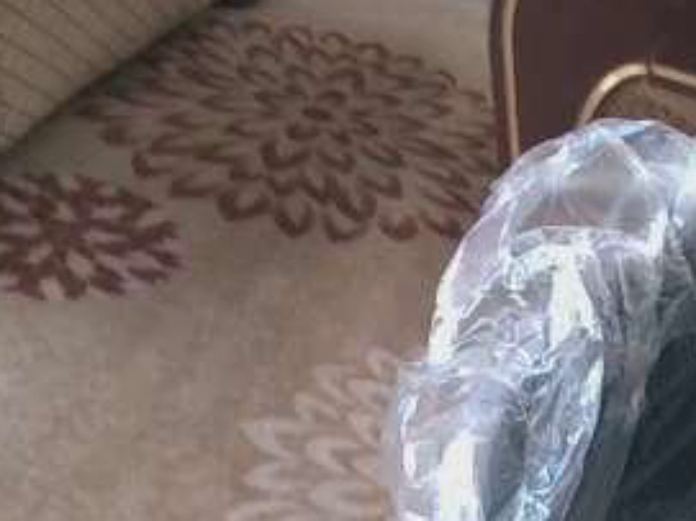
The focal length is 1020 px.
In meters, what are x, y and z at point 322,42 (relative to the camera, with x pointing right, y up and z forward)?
(-0.034, 0.308, 1.500)

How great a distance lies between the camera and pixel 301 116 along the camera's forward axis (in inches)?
50.54

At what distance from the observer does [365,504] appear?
29.40 inches

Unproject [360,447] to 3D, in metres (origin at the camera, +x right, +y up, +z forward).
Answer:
(0.011, -0.150, 0.798)

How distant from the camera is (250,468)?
0.758 meters

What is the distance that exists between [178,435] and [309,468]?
4.08 inches

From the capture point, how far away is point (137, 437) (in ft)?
2.511

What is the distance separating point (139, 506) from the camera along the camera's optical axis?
0.706 metres

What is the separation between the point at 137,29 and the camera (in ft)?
3.945

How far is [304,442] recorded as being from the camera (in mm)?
794

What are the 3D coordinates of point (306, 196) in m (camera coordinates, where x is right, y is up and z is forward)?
(-0.043, 0.067, 1.126)

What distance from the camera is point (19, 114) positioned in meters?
0.996

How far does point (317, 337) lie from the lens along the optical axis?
91.2cm

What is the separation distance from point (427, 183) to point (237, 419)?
1.612 ft
